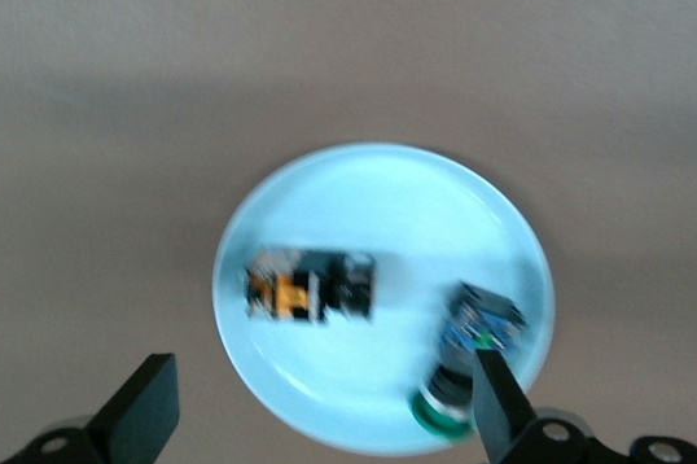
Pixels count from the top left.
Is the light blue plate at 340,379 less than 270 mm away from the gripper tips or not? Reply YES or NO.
YES

